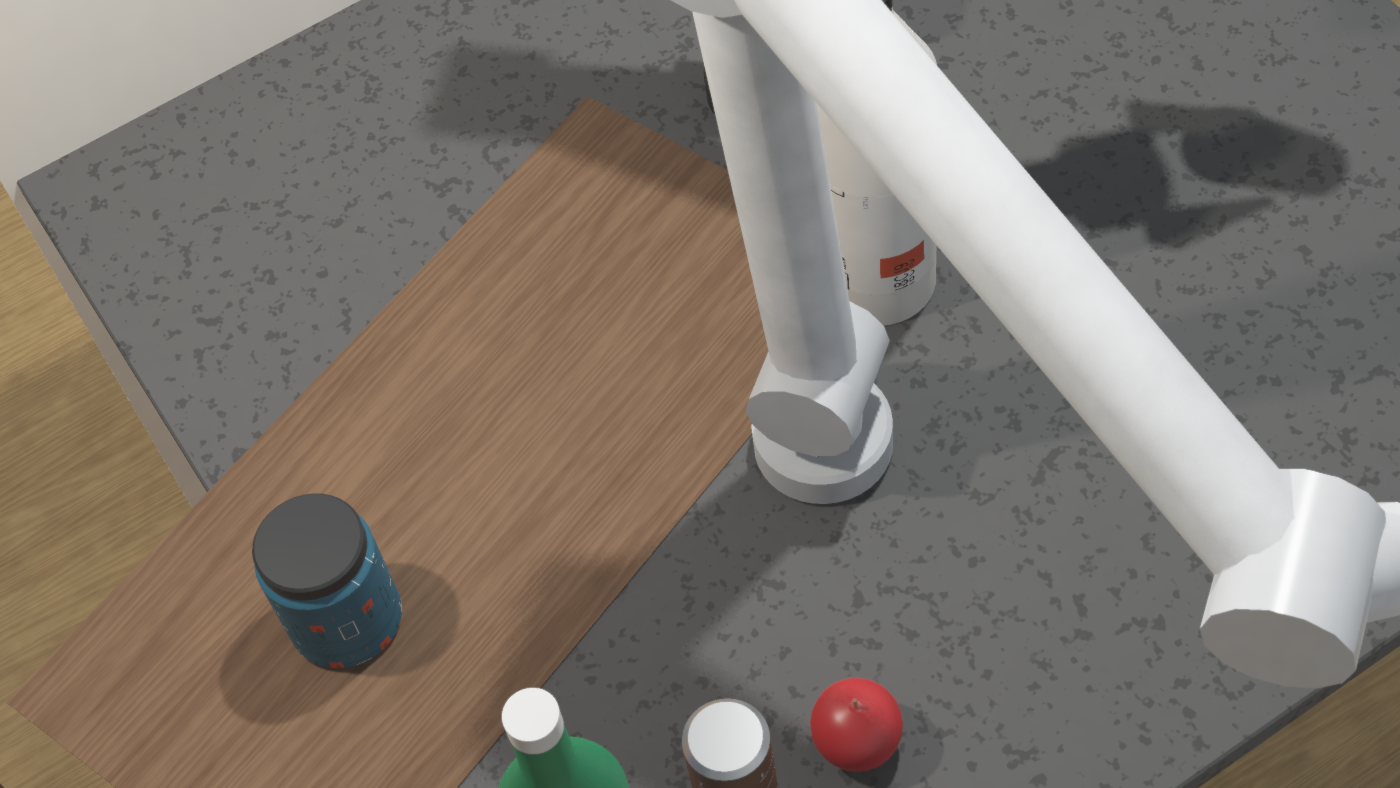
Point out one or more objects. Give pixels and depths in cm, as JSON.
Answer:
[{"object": "jar", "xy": [326, 580], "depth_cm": 136.6}]

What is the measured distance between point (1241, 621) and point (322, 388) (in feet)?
2.595

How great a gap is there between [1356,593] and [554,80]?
0.907 meters

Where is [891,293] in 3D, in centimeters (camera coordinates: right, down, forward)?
(14.0, -7.3, 154.0)

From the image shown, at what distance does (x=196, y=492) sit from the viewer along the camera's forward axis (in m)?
2.156

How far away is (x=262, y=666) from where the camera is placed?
4.805ft

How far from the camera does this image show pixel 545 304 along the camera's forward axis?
161.2 centimetres

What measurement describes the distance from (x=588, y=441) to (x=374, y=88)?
15.87 inches

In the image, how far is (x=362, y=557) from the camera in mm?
1383

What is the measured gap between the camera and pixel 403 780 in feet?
4.621

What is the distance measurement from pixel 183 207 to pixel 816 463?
0.582m

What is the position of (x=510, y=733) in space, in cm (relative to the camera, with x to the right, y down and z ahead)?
(-9.8, 17.6, 109.2)

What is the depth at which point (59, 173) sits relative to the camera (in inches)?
68.13

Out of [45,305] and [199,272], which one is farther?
[45,305]

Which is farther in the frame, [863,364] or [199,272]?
[199,272]

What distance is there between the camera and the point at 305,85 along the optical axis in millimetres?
1759

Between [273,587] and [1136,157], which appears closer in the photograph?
[273,587]

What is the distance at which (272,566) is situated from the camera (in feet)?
4.512
